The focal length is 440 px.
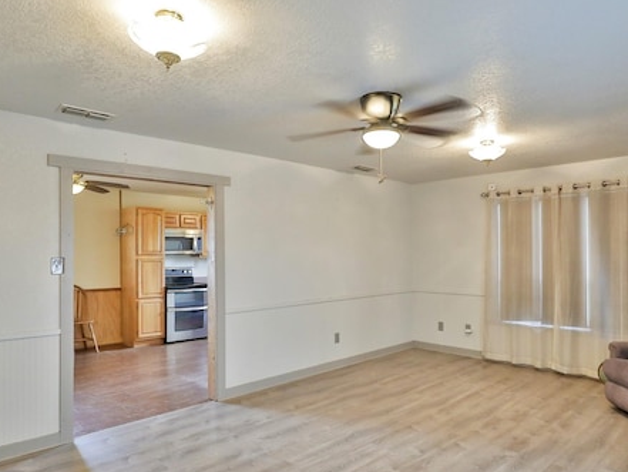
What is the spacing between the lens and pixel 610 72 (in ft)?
8.09

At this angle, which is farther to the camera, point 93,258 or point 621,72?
point 93,258

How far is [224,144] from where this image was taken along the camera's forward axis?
4.28 m

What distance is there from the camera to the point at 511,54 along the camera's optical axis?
7.48 feet

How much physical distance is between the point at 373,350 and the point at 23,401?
403 centimetres

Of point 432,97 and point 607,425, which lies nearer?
point 432,97

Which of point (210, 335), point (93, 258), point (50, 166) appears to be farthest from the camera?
point (93, 258)

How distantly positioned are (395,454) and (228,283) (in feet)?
7.49

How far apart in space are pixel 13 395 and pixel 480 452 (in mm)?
3418

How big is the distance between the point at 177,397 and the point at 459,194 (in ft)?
14.5

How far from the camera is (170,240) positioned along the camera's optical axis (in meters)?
7.62

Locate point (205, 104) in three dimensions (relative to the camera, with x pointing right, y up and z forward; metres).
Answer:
(-0.75, 0.91, 3.11)

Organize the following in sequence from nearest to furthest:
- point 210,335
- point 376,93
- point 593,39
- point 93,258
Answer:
point 593,39 < point 376,93 < point 210,335 < point 93,258

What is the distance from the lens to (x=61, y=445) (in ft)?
11.1

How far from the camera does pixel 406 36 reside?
2.09 metres

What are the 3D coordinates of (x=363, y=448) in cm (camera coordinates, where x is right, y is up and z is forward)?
(38, -158, 320)

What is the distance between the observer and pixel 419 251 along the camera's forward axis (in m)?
6.61

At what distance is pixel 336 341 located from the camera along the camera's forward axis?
5517 mm

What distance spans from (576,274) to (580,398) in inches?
56.6

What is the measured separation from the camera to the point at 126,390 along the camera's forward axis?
476 cm

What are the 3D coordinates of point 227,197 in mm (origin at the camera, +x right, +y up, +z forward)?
(-874, 388, 4505)

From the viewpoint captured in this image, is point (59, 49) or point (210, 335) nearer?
point (59, 49)

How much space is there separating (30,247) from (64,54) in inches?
65.4
